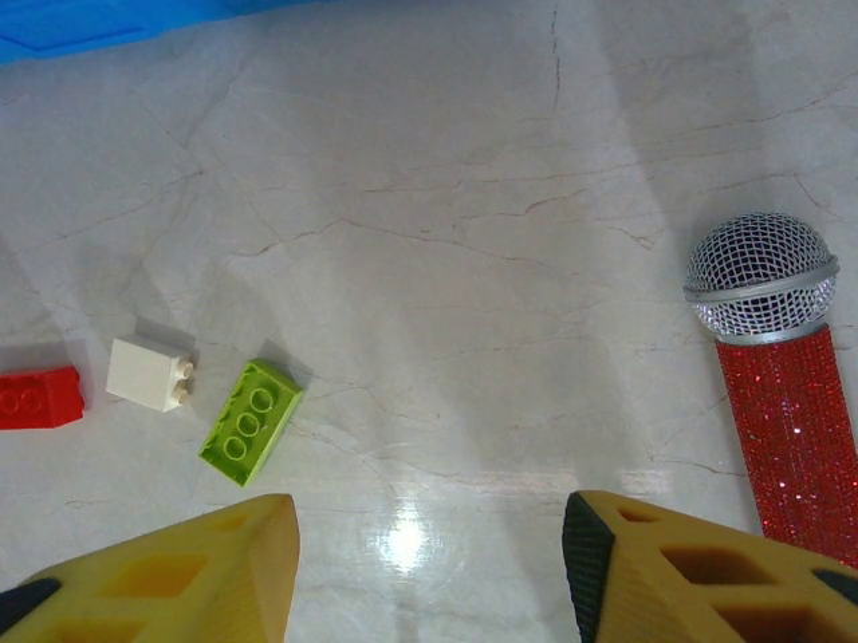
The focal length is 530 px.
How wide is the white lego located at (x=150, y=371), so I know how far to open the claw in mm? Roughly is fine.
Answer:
~42 mm.
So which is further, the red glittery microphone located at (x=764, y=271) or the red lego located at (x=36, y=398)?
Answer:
The red lego.
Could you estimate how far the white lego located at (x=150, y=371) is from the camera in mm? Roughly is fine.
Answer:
~282 mm.
